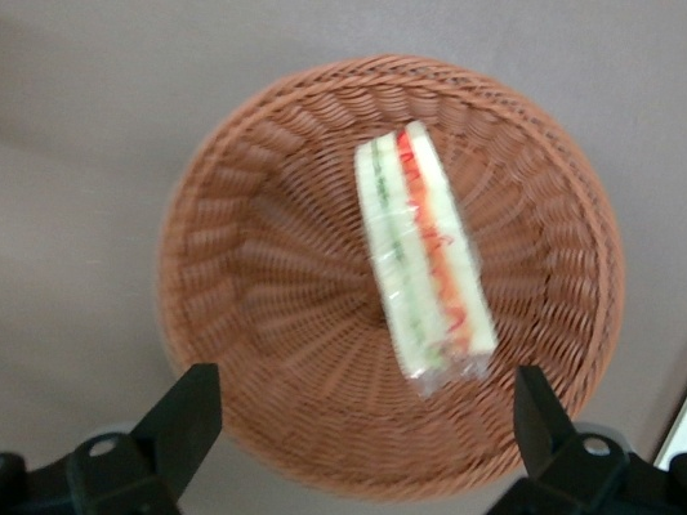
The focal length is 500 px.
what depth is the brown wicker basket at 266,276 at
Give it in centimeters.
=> 35.4 cm
